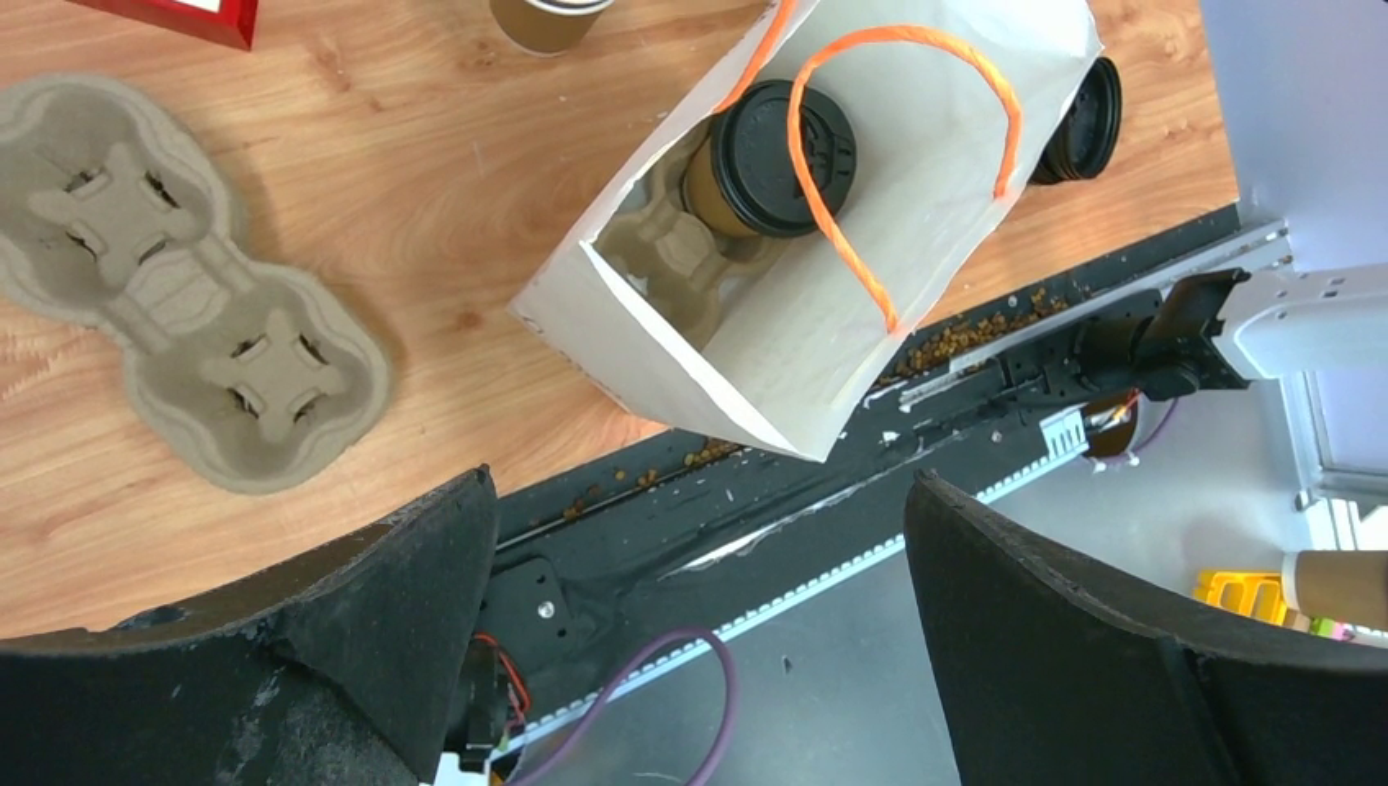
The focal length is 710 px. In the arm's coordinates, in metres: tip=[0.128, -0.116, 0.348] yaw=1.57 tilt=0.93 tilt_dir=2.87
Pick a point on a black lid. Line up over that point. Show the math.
Black lid: pixel (753, 172)
Spot straight below the gripper: (525, 422)
Gap right in the picture: about 0.109 m
Gap up in the picture: about 0.142 m
Picture right, in the arm's axes = (cos(yaw), sin(yaw)) = (cos(1.57), sin(1.57)) = (0.001, 1.000)
Picture up, in the arm's axes = (-sin(yaw), cos(yaw)) = (-1.000, 0.001)
Move = gap right * picture right + gap up * picture up = 0.109 * (0.001, 1.000) + 0.142 * (-1.000, 0.001) = (-0.142, 0.109) m
Goal = tip + move = (0.128, -0.116) + (-0.142, 0.109) = (-0.014, -0.007) m
Distance to move = sqrt((-0.142)^2 + 0.109^2) = 0.179 m
Lined up before the move (within 0.02 m)? 0.179 >= 0.02, so no
